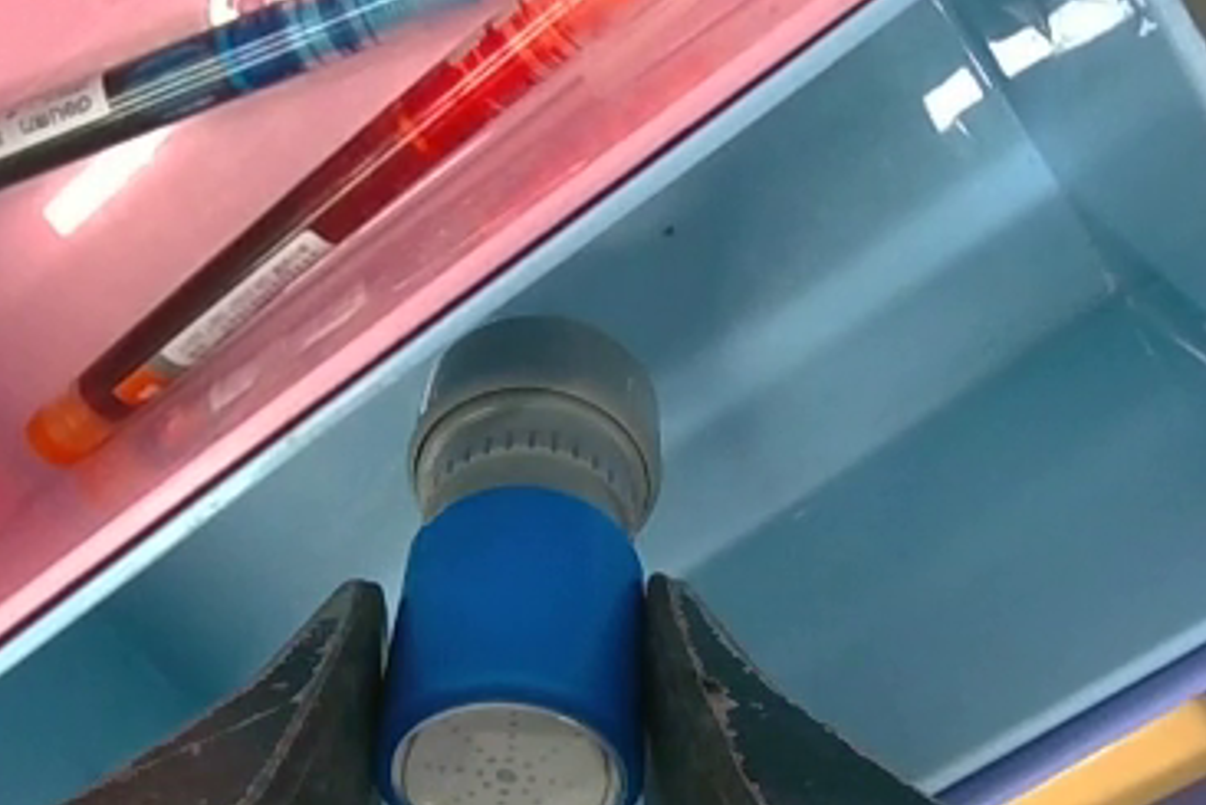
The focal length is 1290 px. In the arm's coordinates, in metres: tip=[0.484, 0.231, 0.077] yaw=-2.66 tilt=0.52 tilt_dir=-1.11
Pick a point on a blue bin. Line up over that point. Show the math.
Blue bin: at (1026, 399)
Going straight down, the gripper lands at: (516, 615)
Gap right in the image ≈ 0.072 m
Gap up in the image ≈ 0.014 m
Image right, in the arm's axes = (cos(yaw), sin(yaw)) = (cos(-2.66), sin(-2.66)) = (-0.886, -0.463)
Image up, in the arm's axes = (-sin(yaw), cos(yaw)) = (0.463, -0.886)
Move = gap right × image right + gap up × image up = 0.072 × (-0.886, -0.463) + 0.014 × (0.463, -0.886) = (-0.057, -0.046) m
New position = tip + move = (0.484, 0.231) + (-0.057, -0.046) = (0.427, 0.185) m
Distance to move = √((-0.057)² + (-0.046)²) = 0.073 m
Lined up before moving (within 0.02 m)? 0.073 ≥ 0.02, so no
